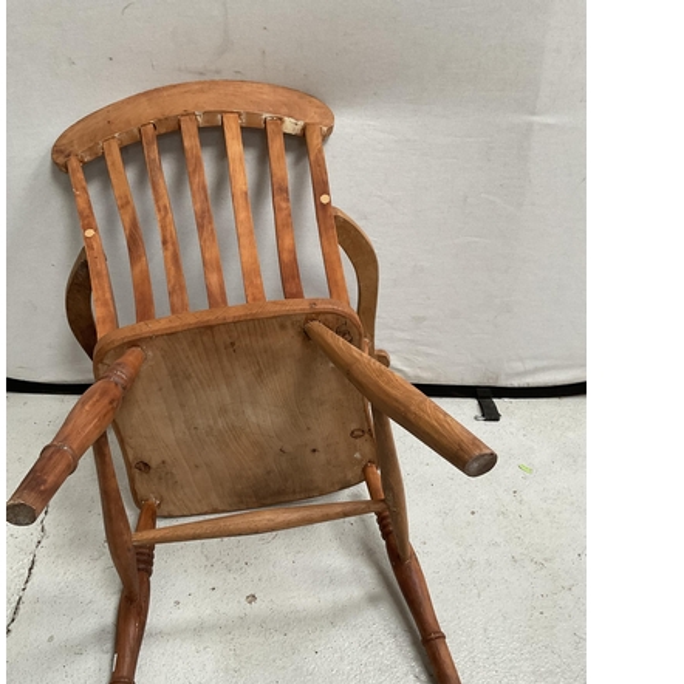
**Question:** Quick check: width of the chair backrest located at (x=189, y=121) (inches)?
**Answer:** My estimate is 15.3 in.

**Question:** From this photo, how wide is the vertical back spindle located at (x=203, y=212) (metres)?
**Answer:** It measures about 0.024 m.

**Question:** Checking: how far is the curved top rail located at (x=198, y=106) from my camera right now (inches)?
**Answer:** Looks like 56.8 in.

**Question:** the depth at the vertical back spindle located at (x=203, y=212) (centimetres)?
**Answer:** The vertical back spindle located at (x=203, y=212) sits about 146.8 cm away.

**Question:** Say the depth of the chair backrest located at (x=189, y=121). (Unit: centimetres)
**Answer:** I'd estimate 144.6 cm.

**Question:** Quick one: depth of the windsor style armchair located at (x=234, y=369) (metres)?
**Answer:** I'd estimate 1.361 m.

